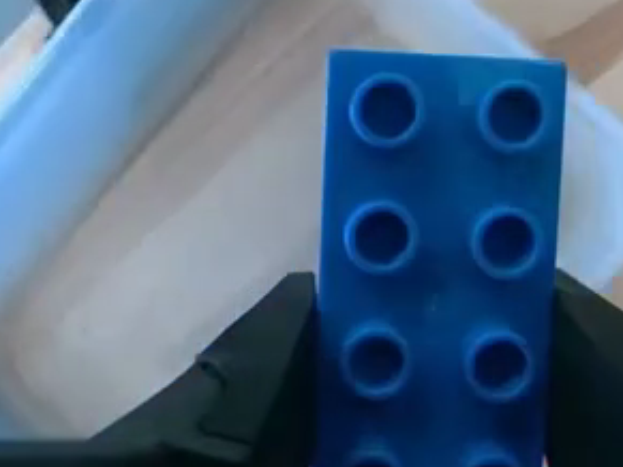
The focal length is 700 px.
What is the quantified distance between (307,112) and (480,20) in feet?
0.270

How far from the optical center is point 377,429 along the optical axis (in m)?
0.094

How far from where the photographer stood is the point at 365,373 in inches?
3.67

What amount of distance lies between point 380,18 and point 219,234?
85mm

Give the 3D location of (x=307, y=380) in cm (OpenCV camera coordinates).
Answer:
(0.0, 1.8, 8.8)

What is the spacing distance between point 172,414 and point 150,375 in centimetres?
17.5

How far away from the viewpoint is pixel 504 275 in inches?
3.50

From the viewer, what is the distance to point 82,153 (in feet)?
0.689

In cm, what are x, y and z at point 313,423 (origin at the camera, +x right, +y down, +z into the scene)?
(0.0, 2.5, 9.4)

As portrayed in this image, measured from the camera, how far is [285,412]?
0.077m

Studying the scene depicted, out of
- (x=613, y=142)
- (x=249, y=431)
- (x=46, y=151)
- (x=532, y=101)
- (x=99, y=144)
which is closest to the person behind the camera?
(x=249, y=431)

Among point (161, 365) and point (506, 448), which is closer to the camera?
point (506, 448)

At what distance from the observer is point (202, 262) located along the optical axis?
227 mm

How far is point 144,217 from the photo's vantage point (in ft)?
0.754

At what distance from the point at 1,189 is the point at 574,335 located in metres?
0.159

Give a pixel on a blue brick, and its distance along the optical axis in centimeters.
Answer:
(437, 279), 9.2 centimeters

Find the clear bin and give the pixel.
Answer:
(99, 204)

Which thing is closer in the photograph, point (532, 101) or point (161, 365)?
point (532, 101)

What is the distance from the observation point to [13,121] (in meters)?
0.171
